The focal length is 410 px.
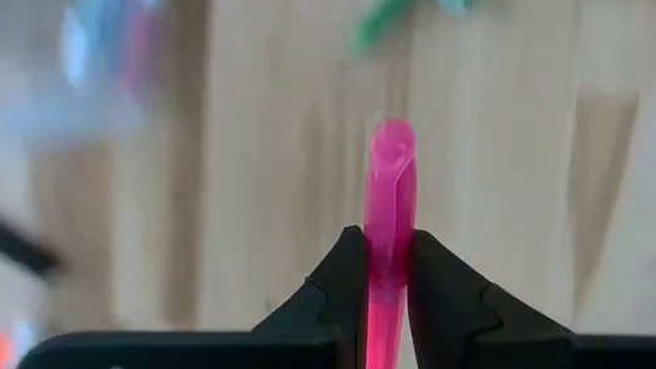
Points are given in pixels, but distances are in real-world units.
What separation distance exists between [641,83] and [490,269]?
0.117m

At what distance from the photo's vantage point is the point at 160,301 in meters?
0.213

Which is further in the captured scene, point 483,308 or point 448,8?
point 448,8

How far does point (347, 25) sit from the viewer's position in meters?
0.196

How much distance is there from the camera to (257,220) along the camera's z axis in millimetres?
207

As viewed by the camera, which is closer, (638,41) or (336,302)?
(336,302)

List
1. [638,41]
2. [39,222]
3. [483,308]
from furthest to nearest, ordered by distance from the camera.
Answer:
[39,222] > [638,41] > [483,308]

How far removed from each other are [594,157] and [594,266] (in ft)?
0.180

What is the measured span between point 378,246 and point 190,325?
15.6cm

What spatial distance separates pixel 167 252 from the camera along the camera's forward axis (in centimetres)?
21.1

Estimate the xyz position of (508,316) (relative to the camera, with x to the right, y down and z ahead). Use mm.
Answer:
(28, 20, 62)

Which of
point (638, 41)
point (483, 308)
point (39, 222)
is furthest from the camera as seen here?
point (39, 222)

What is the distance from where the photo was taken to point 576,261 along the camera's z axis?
0.197 meters

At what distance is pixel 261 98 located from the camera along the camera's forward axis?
0.201 meters

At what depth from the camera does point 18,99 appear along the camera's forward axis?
0.209m

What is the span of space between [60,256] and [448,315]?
212mm

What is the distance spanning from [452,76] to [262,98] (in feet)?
0.304

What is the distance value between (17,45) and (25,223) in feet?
0.287

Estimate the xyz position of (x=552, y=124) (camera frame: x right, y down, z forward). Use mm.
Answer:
(110, -29, 193)

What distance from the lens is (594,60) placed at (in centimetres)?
18.9

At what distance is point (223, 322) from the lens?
0.212m

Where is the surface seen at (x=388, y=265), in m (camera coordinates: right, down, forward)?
(0.014, 0.019, 0.095)

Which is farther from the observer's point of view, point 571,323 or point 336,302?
point 571,323
